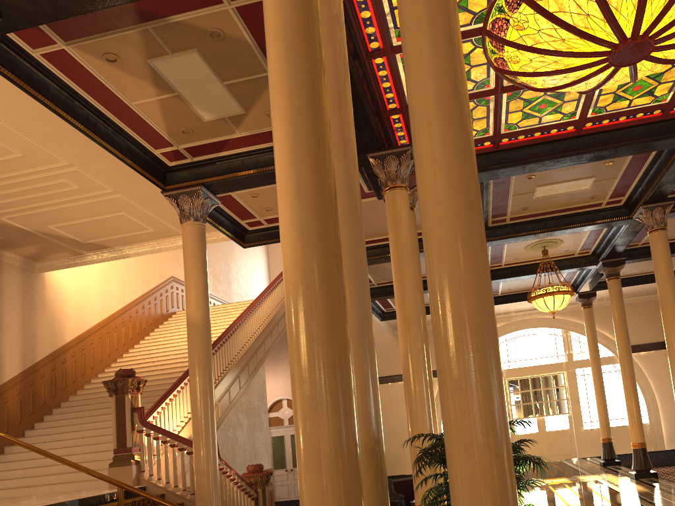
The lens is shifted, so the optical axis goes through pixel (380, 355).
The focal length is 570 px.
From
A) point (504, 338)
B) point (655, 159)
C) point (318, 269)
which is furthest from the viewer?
point (504, 338)

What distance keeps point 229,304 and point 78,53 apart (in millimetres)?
11822

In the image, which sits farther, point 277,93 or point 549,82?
point 549,82

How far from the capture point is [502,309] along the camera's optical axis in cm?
2349

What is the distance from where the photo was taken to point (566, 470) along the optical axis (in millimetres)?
18890

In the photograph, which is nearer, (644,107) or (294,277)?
(294,277)

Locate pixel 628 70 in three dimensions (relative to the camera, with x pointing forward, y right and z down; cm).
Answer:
(645, 272, -320)

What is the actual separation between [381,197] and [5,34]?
5.59 metres

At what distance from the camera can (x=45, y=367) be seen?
12.2m

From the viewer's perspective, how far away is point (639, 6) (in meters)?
5.45

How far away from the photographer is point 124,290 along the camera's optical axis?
15366 mm

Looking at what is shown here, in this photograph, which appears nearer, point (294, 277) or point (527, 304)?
point (294, 277)

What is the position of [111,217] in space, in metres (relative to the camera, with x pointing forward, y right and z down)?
(10.42, -4.97, -2.51)

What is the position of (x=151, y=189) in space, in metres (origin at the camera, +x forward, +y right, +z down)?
(9.51, -3.88, -2.75)

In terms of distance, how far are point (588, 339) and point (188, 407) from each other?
1395 centimetres

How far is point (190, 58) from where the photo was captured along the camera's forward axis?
6.28 metres

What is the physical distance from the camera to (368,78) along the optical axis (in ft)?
22.5

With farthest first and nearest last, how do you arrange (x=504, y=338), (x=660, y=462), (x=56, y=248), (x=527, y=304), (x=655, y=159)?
1. (x=504, y=338)
2. (x=527, y=304)
3. (x=660, y=462)
4. (x=56, y=248)
5. (x=655, y=159)

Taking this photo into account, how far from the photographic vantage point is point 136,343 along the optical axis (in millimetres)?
15597

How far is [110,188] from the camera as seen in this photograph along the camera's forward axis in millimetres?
9281

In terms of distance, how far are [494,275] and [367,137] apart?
943 cm

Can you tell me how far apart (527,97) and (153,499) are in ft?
22.5

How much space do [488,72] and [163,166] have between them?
4.79 meters
